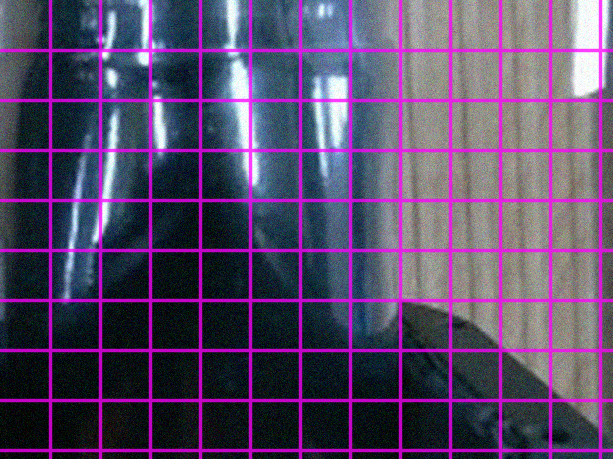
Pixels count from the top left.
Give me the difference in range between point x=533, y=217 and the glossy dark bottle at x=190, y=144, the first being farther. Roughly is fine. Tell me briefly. The difference in camera distance, point x=533, y=217 minus the glossy dark bottle at x=190, y=144, is 4 in.
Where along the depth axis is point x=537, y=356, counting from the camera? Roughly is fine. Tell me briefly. In this image, the depth of point x=537, y=356 is roughly 7 in.
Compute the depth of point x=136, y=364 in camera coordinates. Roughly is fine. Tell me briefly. The depth of point x=136, y=364 is 3 in.
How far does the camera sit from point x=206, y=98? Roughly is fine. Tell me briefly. The depth of point x=206, y=98 is 3 in.
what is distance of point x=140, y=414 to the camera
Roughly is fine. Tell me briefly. The z-distance from the camera to point x=140, y=414 is 3 in.
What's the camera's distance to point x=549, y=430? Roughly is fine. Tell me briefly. Measured from the camera, point x=549, y=430 is 3 in away.
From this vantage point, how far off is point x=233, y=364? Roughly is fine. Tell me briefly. Measured from the camera, point x=233, y=364 is 3 in away.
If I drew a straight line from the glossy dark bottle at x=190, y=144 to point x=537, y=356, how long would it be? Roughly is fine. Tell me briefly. The distance from the glossy dark bottle at x=190, y=144 to point x=537, y=356 is 4 in.
